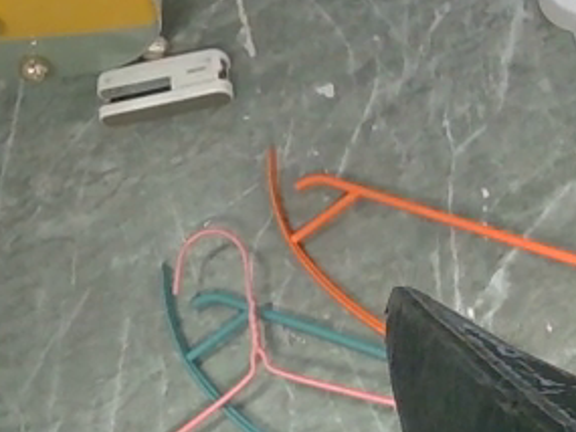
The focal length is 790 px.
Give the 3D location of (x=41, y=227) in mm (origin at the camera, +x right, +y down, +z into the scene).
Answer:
(-197, 9, 617)

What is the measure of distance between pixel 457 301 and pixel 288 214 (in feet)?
0.43

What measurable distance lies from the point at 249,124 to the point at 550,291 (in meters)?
0.24

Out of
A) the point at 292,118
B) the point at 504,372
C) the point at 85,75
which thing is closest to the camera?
the point at 504,372

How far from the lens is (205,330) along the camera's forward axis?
575mm

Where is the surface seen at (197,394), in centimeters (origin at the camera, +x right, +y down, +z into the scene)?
(-6.6, 12.8, 56.7)

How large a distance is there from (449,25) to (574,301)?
21.4cm

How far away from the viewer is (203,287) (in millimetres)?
582

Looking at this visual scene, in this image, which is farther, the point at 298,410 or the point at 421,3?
the point at 421,3

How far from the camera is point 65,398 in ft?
1.92

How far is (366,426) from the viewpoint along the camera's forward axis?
21.33 inches

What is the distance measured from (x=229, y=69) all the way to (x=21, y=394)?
0.979ft

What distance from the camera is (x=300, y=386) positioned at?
21.86 inches

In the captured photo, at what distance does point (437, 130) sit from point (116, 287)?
26.3 centimetres

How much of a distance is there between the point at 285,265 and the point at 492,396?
0.47 m

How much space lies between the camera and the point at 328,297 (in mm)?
565

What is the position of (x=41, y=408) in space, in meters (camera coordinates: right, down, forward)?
(-0.187, 0.147, 0.586)

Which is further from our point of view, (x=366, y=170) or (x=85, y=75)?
(x=85, y=75)

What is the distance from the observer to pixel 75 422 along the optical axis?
0.58 m

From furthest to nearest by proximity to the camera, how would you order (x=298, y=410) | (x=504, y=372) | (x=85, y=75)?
(x=85, y=75) > (x=298, y=410) > (x=504, y=372)

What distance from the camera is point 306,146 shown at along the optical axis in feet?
1.94

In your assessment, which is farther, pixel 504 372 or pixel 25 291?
pixel 25 291

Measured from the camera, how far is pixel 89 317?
59.4 cm
